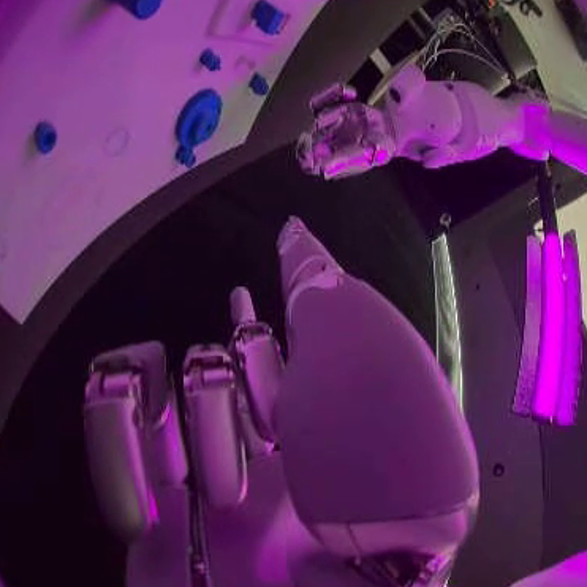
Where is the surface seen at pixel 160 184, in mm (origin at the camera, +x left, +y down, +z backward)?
(172, -117, -237)

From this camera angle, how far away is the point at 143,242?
28.7 centimetres

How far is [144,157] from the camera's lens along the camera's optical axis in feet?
0.59

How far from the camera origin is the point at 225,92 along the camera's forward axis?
0.21m

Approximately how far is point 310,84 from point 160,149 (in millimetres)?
357

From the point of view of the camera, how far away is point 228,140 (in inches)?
12.36

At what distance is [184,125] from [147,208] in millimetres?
124

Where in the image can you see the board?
[89,135]

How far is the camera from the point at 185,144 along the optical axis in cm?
21.2

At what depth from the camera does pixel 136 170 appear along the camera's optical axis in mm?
180

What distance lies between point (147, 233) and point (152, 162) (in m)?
0.13

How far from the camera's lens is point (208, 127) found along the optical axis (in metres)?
0.21

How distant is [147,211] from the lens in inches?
10.49

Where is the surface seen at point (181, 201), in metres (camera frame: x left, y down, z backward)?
(0.199, -0.134, -0.341)

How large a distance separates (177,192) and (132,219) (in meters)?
0.09
